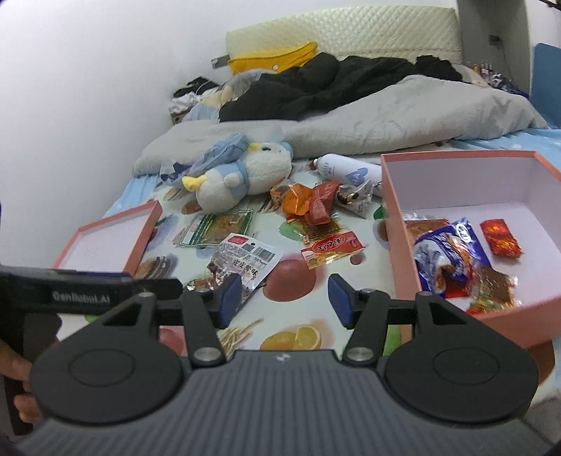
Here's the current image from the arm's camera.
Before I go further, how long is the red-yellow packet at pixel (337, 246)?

95 mm

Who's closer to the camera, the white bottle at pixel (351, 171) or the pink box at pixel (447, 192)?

the pink box

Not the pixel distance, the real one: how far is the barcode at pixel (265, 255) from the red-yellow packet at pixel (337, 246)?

120 mm

